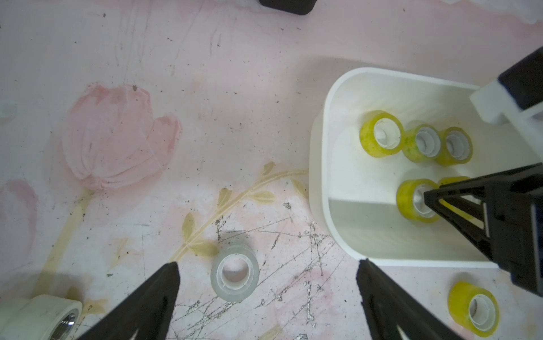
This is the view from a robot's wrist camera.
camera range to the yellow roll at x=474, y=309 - 0.230 meters
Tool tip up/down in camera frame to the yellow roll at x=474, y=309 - down
